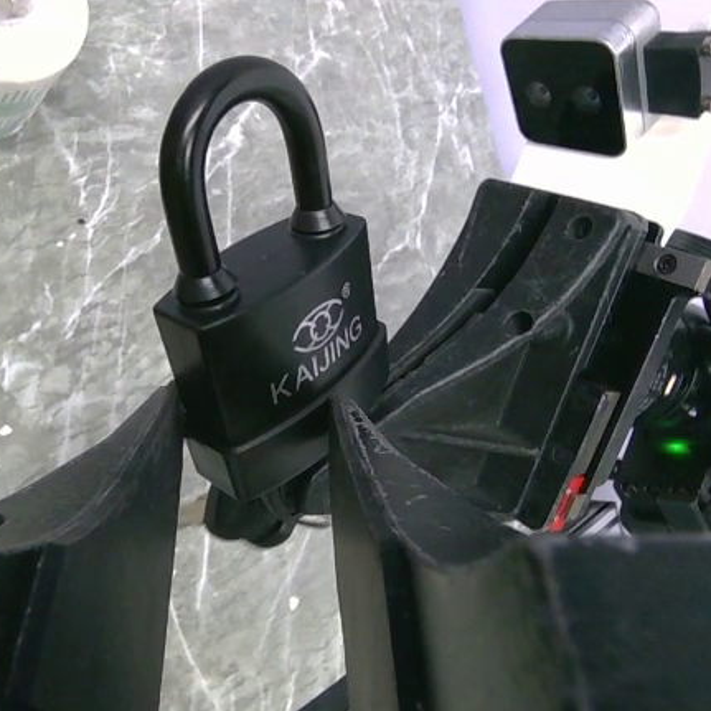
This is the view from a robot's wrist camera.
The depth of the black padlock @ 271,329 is 134 millimeters.
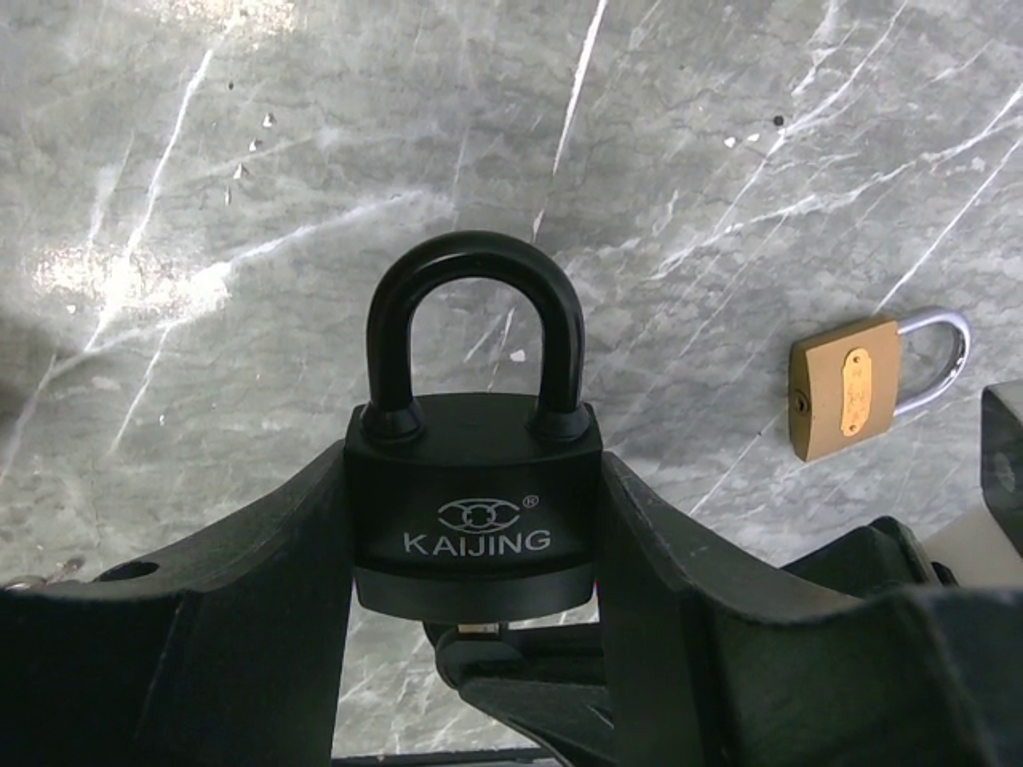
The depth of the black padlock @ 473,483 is 122 millimeters.
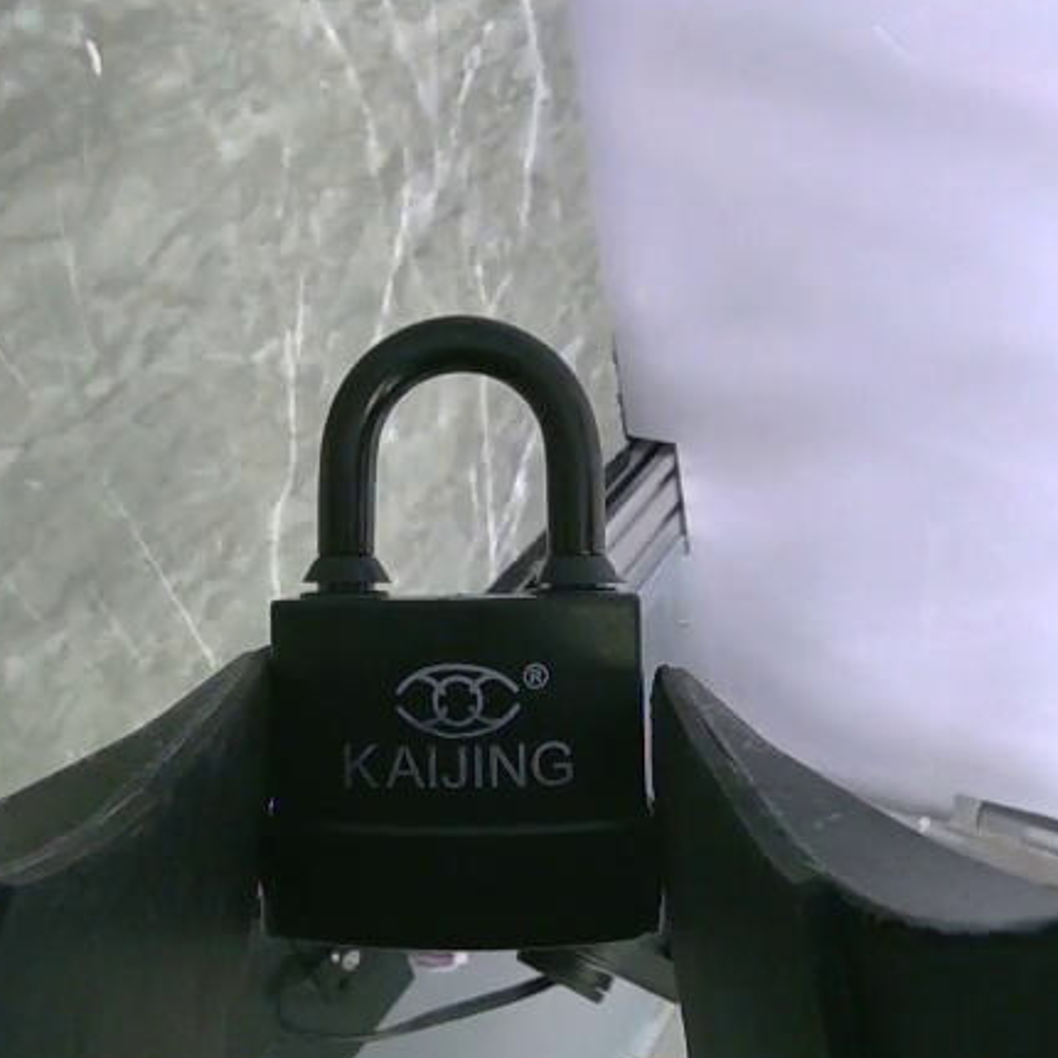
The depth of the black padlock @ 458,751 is 127 millimeters.
